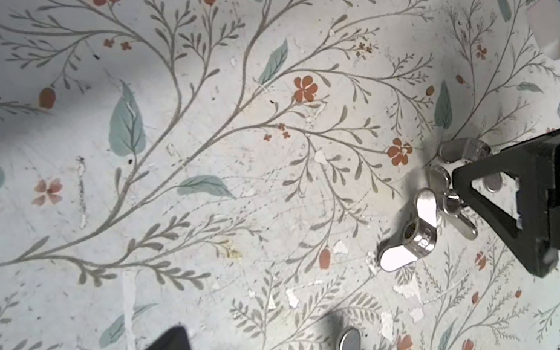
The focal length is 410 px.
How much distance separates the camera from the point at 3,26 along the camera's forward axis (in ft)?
0.664

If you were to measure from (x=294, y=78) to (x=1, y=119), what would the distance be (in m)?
0.128

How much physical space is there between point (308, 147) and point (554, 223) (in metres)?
0.140

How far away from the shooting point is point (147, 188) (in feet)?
0.725

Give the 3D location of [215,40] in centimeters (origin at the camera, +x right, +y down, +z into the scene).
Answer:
(-3.2, -6.8, 22.7)

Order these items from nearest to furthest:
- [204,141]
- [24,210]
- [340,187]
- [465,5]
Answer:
[24,210], [204,141], [340,187], [465,5]

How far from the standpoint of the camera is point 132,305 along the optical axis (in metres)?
0.221

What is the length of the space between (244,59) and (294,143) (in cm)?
5.2

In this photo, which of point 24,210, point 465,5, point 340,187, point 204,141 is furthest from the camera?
point 465,5

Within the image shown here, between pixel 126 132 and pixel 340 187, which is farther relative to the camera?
pixel 340 187

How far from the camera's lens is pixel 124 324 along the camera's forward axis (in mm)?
220

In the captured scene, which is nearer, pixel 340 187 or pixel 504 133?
pixel 340 187

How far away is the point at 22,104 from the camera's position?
0.675ft

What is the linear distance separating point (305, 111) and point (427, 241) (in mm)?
109

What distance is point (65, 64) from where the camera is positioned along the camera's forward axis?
0.686 feet

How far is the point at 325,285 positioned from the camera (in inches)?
9.86

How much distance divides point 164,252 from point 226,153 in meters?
0.052

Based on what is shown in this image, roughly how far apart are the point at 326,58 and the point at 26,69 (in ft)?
0.459

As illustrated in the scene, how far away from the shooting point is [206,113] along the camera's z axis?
22.7 cm

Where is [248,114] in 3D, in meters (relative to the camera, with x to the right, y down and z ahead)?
(-0.015, -0.032, 0.234)

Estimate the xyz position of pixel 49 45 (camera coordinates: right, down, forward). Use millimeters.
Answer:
(-97, -55, 207)

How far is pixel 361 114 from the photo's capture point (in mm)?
255

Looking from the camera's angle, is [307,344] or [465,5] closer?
[307,344]
